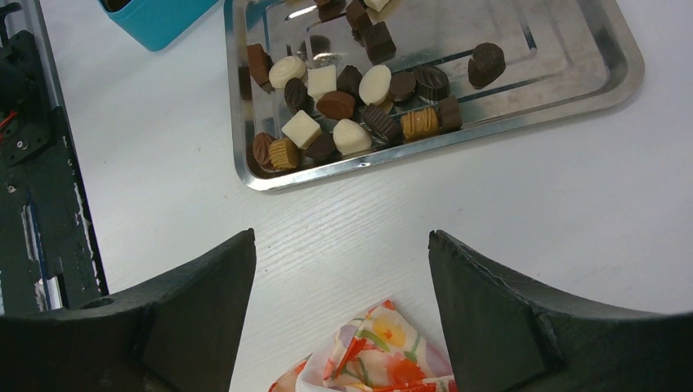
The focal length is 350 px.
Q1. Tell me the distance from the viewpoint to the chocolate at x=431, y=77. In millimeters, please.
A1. 304 mm

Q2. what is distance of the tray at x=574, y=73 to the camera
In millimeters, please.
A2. 289 mm

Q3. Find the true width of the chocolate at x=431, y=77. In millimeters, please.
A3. 27 mm

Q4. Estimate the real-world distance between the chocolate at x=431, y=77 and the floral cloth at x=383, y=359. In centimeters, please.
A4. 23.1 cm

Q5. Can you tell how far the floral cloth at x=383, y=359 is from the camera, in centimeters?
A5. 25.8 cm

